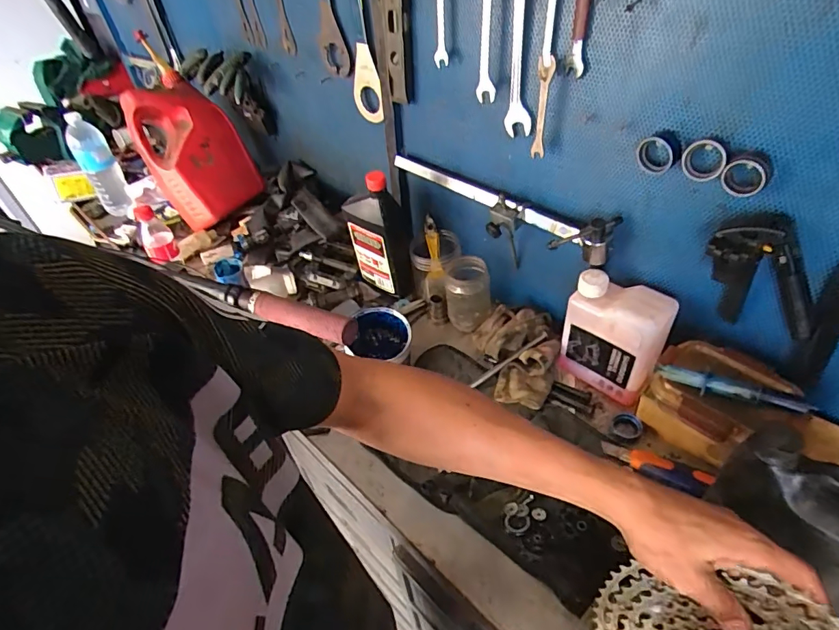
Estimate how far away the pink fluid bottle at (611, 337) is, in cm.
65.8
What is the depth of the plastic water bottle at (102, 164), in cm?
114.9
